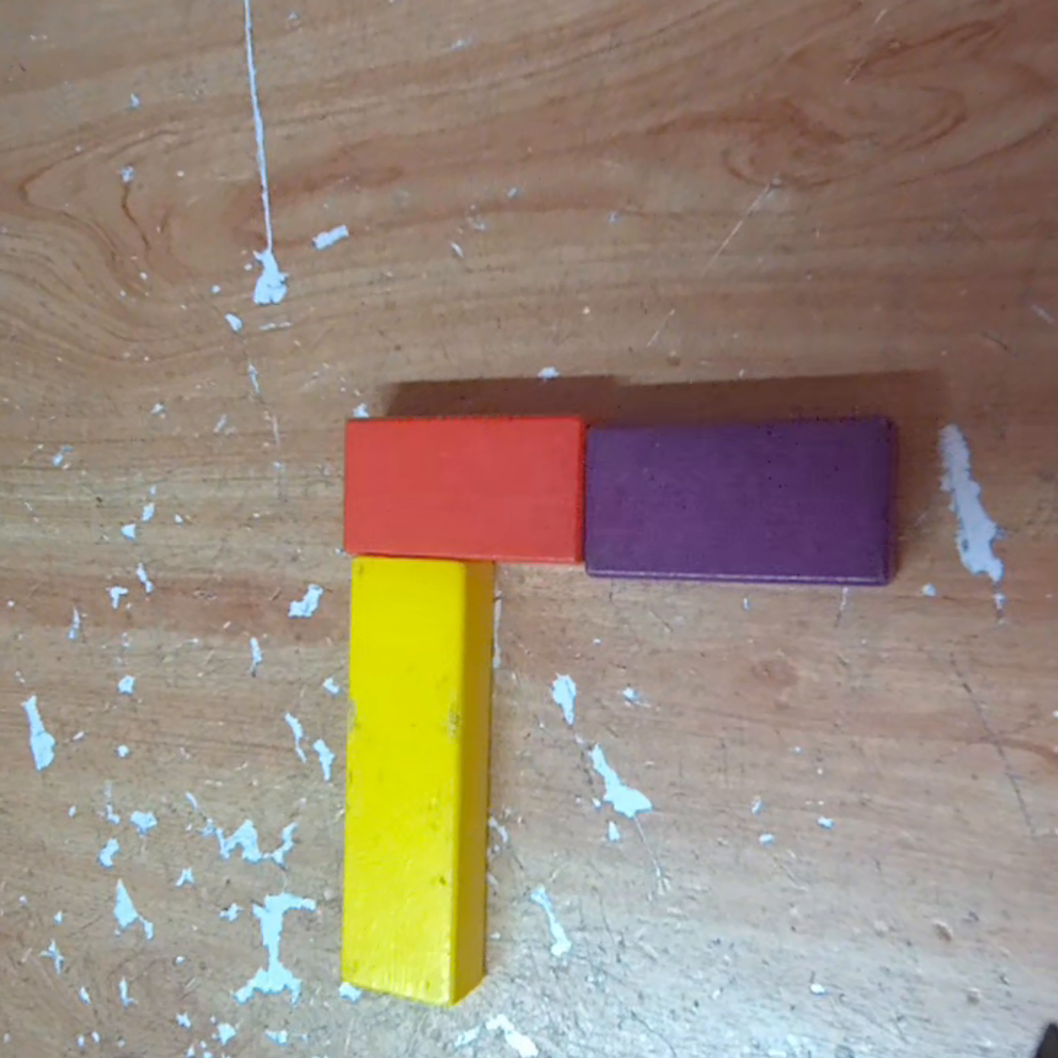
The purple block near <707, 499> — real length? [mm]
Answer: Roughly 59mm at its longest.
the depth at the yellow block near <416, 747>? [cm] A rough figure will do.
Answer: The yellow block near <416, 747> sits about 21cm away.
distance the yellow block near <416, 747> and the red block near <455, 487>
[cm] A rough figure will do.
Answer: Just about 5cm.
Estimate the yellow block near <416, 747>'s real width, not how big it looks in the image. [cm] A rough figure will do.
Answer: Probably around 3cm.
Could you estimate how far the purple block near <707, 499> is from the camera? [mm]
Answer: Around 189mm.
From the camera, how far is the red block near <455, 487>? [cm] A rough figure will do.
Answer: I'd say 21cm.
